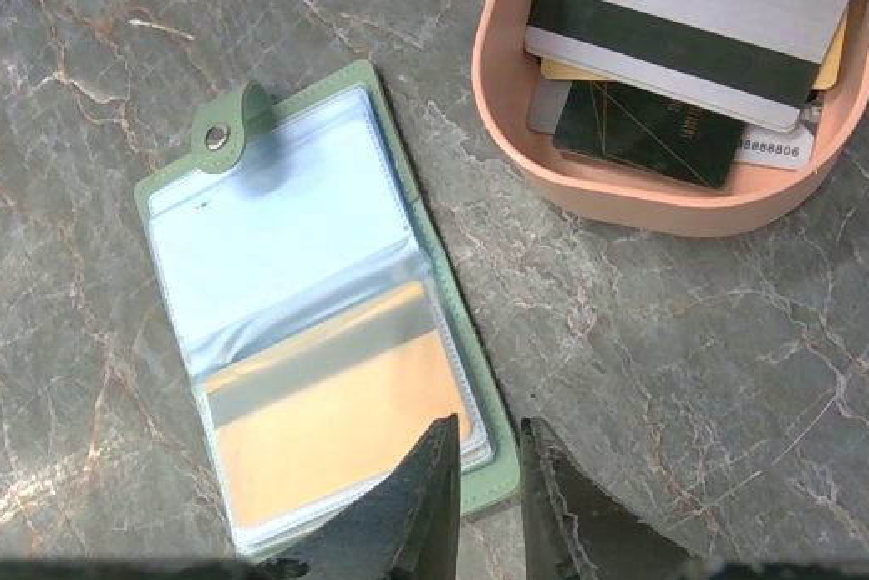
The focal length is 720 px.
The sideways correction needed to align the end effector with the sage-green card holder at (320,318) is 5.6 centimeters to the left.
Along where the gripper points, the separation between its tips and the sage-green card holder is 7.7 centimeters.
